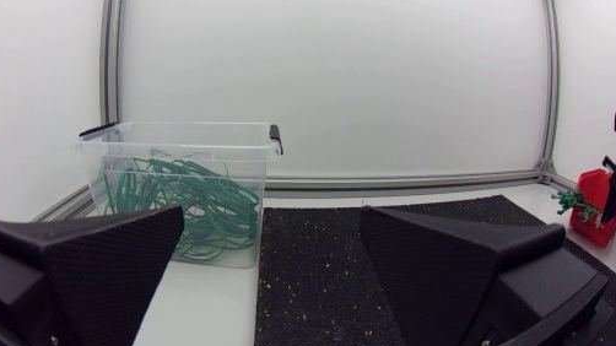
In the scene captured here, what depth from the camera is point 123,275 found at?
60mm

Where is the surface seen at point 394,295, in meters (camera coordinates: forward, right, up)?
(0.085, 0.030, -0.042)

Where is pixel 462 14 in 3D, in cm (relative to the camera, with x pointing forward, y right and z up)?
(57.9, 43.5, 40.4)

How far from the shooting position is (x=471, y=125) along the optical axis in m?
0.682

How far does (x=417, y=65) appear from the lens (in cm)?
61.0

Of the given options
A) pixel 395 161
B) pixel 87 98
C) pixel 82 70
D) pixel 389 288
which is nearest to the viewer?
pixel 389 288

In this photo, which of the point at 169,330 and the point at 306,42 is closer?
the point at 169,330

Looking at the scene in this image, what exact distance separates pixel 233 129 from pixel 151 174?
0.631 ft

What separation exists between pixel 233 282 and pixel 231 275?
17 millimetres

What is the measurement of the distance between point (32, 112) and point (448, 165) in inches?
37.08

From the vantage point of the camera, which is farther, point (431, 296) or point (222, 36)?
point (222, 36)

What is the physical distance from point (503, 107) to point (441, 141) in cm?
26.9

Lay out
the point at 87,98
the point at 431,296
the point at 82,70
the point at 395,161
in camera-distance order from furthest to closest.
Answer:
the point at 395,161 → the point at 87,98 → the point at 82,70 → the point at 431,296

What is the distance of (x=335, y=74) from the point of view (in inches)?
23.32

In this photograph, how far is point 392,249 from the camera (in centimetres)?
8.9

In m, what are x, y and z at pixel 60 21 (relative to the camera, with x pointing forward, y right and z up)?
(0.295, -0.442, 0.264)

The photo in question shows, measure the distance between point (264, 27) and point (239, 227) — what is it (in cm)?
43.4

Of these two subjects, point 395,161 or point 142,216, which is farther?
point 395,161

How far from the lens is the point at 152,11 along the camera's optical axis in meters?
0.484

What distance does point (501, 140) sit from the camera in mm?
713

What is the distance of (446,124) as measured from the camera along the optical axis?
66.9cm

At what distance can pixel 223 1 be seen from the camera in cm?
50.5

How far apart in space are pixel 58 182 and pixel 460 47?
0.975 metres
